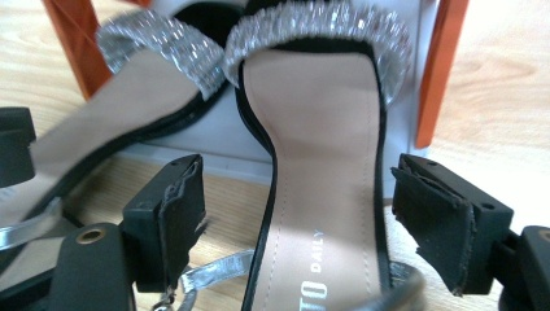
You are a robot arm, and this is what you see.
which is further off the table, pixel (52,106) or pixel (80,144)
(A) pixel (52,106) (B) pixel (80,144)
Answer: B
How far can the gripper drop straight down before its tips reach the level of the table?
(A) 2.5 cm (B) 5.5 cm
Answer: B
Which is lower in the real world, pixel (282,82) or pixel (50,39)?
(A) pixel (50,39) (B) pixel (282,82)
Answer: A
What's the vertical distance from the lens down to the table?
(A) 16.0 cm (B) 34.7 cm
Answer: A
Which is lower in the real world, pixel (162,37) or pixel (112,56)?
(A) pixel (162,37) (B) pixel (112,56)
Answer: B
